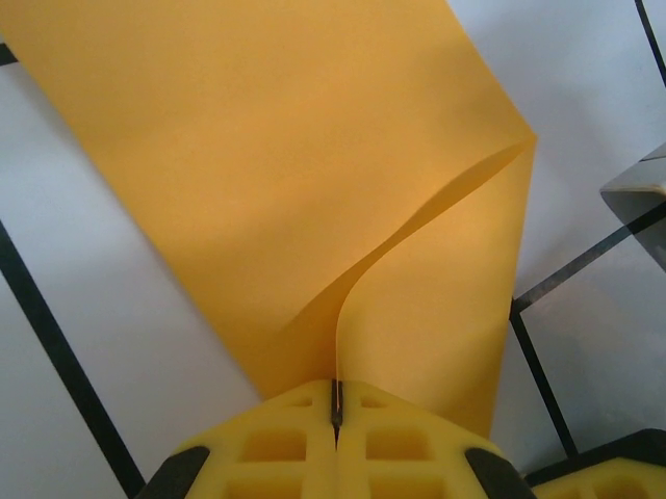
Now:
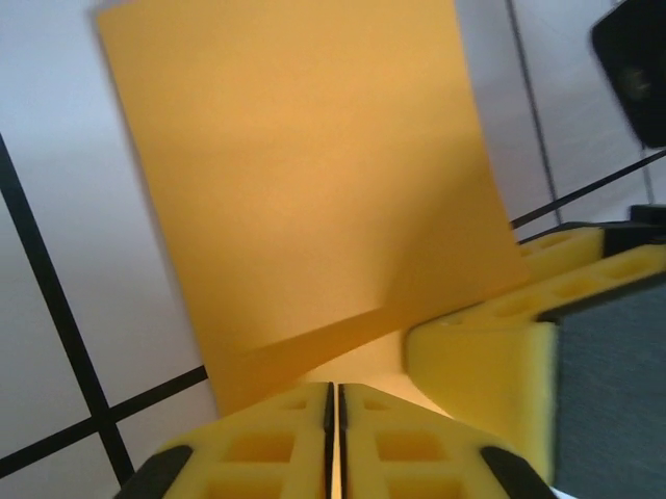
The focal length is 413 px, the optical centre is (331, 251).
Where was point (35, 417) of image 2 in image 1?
out of view
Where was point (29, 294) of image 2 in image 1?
[64, 412]
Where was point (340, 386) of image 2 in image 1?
on the gripper
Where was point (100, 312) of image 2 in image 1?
[146, 419]
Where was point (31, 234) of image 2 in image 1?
[56, 342]
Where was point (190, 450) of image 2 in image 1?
on the gripper
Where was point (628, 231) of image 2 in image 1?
moved
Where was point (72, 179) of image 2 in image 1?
[92, 268]
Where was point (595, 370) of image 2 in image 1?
out of view
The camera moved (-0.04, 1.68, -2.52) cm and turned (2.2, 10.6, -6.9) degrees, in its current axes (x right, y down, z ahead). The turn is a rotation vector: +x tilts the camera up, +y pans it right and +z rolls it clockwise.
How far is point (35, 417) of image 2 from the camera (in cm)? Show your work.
Match in image 1: out of view, so can't triangulate
Depth by eye ≈ 9.1 cm
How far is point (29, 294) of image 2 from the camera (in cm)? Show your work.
Match in image 1: (64, 412)
Lens distortion: small
Without the rotation = (64, 412) rotated by (-2.2, -10.6, 6.9) degrees = (-90, 414)
Parallax in y = 414 - 294 = 120 px
Pixels from centre = 414 - 251 = 163 px
Depth = (focal length × move down - pixels from centre × move ahead) / parallax = (413 × 1.68 - 163 × (-2.52)) / 120 = (693.84 - (-410.76)) / 120 = 1104.6 / 120 = 9.2 cm
